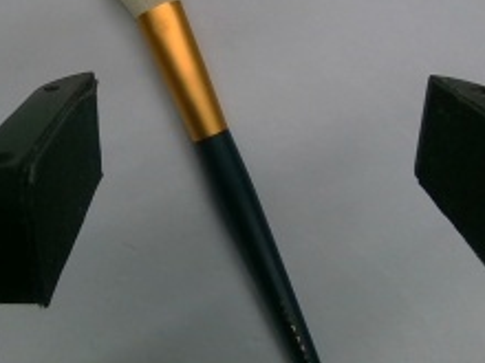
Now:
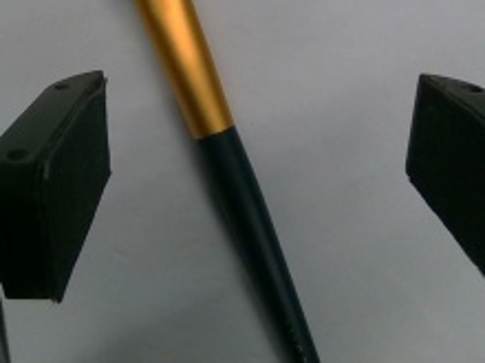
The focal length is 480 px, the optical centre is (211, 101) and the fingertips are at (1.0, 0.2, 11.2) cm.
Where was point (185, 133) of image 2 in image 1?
[183, 138]
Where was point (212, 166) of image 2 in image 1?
[210, 166]
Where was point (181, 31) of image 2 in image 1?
[180, 48]
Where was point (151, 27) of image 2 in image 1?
[153, 45]
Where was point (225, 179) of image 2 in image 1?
[222, 176]
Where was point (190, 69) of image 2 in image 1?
[188, 80]
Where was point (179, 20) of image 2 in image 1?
[178, 38]
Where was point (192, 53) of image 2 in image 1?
[190, 67]
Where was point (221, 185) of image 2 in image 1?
[218, 182]
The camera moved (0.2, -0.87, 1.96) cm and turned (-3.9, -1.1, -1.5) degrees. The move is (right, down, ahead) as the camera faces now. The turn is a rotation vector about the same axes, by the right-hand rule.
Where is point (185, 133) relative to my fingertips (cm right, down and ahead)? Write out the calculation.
In image 1: (183, 138)
Lens distortion: small
With the camera's turn undone = (183, 138) rotated by (3.9, 1.1, 1.5) degrees = (192, 105)
Disparity in y = 105 - 133 = -28 px
Pixels from centre = 105 - 101 = 4 px
Depth = (focal length * move down - pixels from centre * move ahead) / disparity = (480 * (-0.87) - 4 * 1.96) / (-28) = (-417.6 - 7.84) / (-28) = -425.44 / (-28) = 15.2 cm
Right of the camera = (x - centre x) * depth / focal length = (185 - 211) * 15.2 / 480 = -0.8 cm
Down from the camera = (y - centre y) * depth / focal length = (133 - 101) * 15.2 / 480 = 1.0 cm
From the fingertips = (right, down, depth) - fingertips = (-0.8, 1.0, 15.2) - (1.0, 0.2, 11.2) = (-1.8, 0.8, 4.0) cm
Between the fingers? no
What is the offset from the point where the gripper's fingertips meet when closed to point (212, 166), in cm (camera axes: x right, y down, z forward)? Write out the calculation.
In image 1: (210, 166)
Lens distortion: small
With the camera's turn undone = (210, 166) rotated by (3.9, 1.1, 1.5) degrees = (218, 133)
Disparity in y = 133 - 166 = -33 px
Pixels from centre = 133 - 101 = 32 px
Depth = (focal length * move down - pixels from centre * move ahead) / disparity = (480 * (-0.87) - 32 * 1.96) / (-33) = (-417.6 - 62.72) / (-33) = -480.32 / (-33) = 14.6 cm
Right of the camera = (x - centre x) * depth / focal length = (212 - 211) * 14.6 / 480 = 0.0 cm
Down from the camera = (y - centre y) * depth / focal length = (166 - 101) * 14.6 / 480 = 2.0 cm
From the fingertips = (right, down, depth) - fingertips = (0.0, 2.0, 14.6) - (1.0, 0.2, 11.2) = (-1.0, 1.8, 3.4) cm
Between the fingers? no
